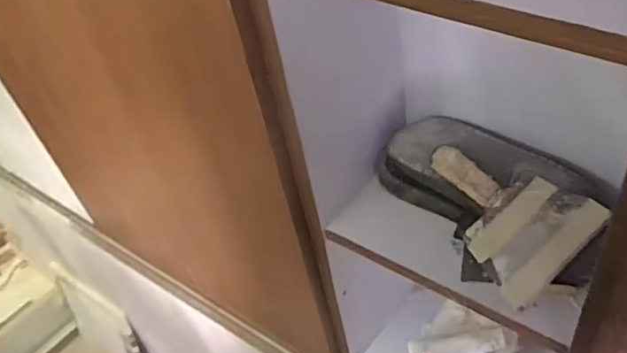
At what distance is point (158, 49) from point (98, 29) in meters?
0.113

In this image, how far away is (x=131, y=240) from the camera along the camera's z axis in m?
1.227

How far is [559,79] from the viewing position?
1.937ft

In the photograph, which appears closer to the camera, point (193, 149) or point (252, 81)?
point (252, 81)

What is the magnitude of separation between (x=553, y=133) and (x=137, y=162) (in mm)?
643

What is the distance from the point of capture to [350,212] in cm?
97.5

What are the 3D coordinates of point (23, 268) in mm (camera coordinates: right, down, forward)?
(-1005, 327, 2133)

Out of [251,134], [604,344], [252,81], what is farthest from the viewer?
[251,134]

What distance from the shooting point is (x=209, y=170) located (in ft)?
2.518

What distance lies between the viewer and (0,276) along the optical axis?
7.013ft

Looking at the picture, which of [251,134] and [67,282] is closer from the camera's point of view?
[251,134]

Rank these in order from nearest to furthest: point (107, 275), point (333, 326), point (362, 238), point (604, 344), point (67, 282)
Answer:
point (604, 344) < point (333, 326) < point (362, 238) < point (107, 275) < point (67, 282)

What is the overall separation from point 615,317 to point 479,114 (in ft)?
1.070

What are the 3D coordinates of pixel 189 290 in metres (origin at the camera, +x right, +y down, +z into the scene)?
(-0.238, 0.226, 1.146)

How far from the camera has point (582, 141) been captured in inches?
23.25

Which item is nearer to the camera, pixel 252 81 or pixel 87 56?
pixel 252 81

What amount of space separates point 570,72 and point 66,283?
167.8 cm

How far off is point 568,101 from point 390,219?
422 millimetres

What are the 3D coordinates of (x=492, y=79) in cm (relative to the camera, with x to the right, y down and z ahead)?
(21.6, -11.7, 65.2)

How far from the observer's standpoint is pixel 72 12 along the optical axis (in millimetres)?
743

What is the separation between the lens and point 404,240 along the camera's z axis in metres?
0.946

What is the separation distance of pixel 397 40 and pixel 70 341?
5.911 feet

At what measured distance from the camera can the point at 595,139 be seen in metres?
0.575
